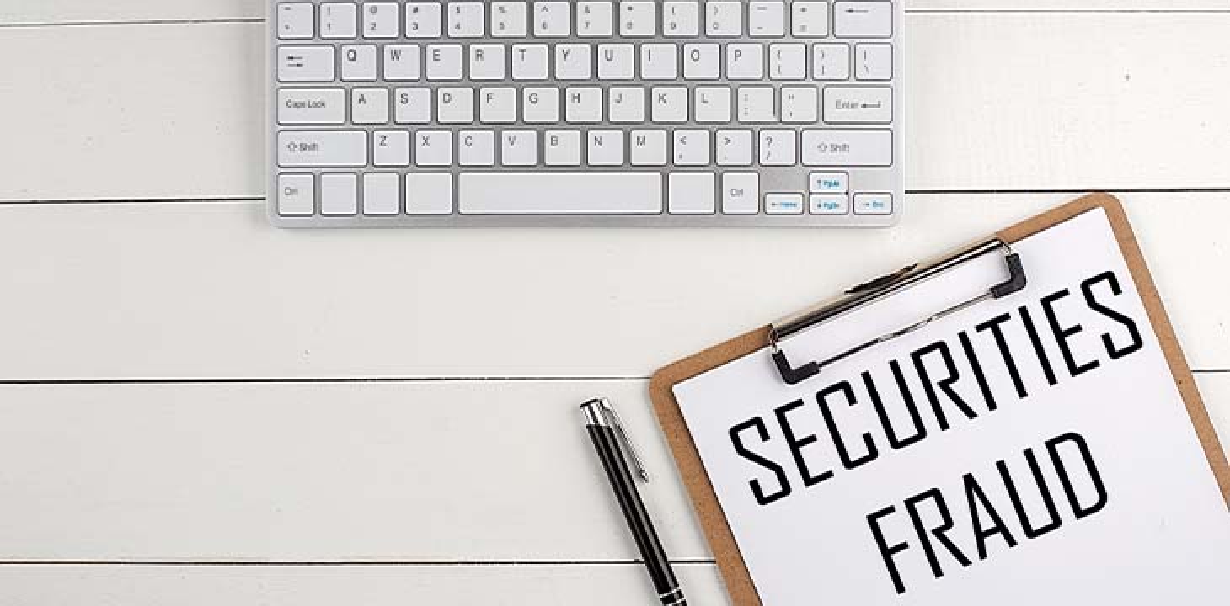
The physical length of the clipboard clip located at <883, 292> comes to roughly 117mm.
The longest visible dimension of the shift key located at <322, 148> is 39mm.
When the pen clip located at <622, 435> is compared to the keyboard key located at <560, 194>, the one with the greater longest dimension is the keyboard key.
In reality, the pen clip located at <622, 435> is 4mm wide.
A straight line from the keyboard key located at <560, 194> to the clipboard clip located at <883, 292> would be 149mm long.
